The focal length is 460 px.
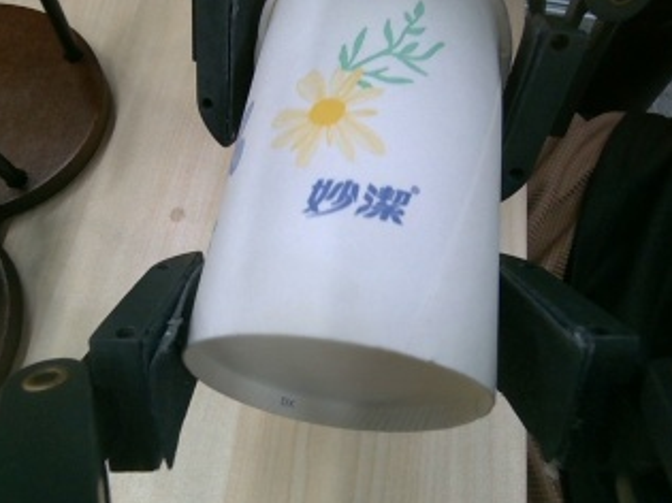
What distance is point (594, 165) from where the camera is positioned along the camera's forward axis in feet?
0.99

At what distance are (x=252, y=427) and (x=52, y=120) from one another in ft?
0.49

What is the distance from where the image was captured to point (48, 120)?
0.18m

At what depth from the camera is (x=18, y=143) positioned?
0.589 ft

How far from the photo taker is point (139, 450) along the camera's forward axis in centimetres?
6.8

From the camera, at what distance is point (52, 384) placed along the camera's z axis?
0.192 ft

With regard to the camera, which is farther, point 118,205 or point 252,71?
point 118,205

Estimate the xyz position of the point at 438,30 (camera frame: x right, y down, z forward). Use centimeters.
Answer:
(1.6, -3.5, 7.5)

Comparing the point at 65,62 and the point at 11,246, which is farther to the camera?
the point at 65,62

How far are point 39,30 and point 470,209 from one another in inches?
8.80

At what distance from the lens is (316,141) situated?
66 mm

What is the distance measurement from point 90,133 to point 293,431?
0.15 metres

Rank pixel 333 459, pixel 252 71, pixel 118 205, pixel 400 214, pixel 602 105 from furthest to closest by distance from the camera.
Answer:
pixel 602 105, pixel 118 205, pixel 333 459, pixel 252 71, pixel 400 214

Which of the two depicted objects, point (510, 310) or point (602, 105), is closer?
point (510, 310)

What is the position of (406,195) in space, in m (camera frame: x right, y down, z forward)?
(0.009, -0.008, 0.063)

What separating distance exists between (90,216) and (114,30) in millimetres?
100

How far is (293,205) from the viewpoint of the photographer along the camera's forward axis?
0.06 m

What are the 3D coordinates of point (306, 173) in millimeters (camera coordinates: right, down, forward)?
(-4, -11, 64)

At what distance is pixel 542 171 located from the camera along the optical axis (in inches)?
11.64

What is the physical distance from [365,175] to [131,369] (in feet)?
0.14

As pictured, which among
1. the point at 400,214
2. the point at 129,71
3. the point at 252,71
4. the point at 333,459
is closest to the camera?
the point at 400,214

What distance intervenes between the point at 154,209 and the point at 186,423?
0.09 metres

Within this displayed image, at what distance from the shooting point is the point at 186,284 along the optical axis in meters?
0.08
